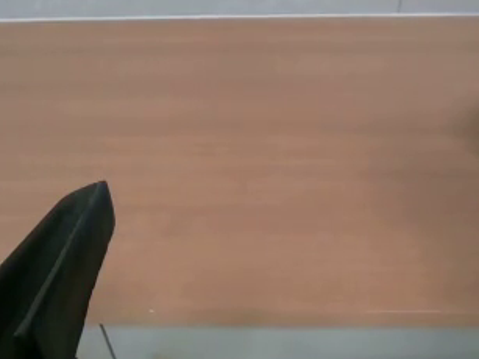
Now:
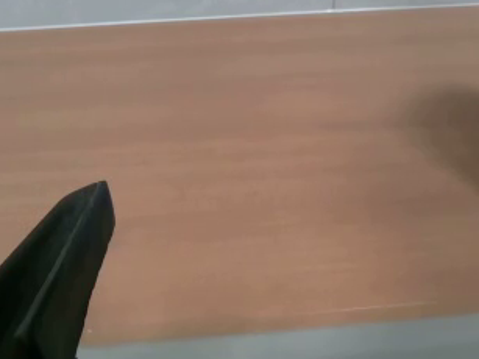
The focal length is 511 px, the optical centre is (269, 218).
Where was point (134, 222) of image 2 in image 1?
[193, 211]
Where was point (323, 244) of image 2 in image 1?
[379, 246]
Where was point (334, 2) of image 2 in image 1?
[401, 5]
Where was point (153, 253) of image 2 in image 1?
[210, 243]
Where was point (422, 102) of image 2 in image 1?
out of view
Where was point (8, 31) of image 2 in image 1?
[80, 21]
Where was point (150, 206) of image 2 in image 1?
[209, 197]
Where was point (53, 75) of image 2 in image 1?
[121, 65]
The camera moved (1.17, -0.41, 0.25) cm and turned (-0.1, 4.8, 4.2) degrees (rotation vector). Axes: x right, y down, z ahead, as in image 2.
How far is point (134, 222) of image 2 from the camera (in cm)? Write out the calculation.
Same point in image 1: (193, 211)
Lens distortion: small
Corrected for the turn = (193, 211) rotated by (0.1, -4.8, -4.2) degrees = (148, 217)
Disparity in x = 148 − 134 = 14 px
Pixels from centre = 148 − 269 = -121 px
Depth = (focal length × move right − pixels from centre × move ahead) / disparity = (511 × 1.17 − (-121) × 0.25) / 14 = (597.87 − (-30.25)) / 14 = 628.12 / 14 = 44.9 cm
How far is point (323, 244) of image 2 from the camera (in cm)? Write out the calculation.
Same point in image 1: (379, 246)
Lens distortion: small
Corrected for the turn = (379, 246) rotated by (0.1, -4.8, -4.2) degrees = (337, 238)
Disparity in x = 337 − 323 = 14 px
Pixels from centre = 337 − 269 = 68 px
Depth = (focal length × move right − pixels from centre × move ahead) / disparity = (511 × 1.17 − 68 × 0.25) / 14 = (597.87 − 17) / 14 = 580.87 / 14 = 41.5 cm
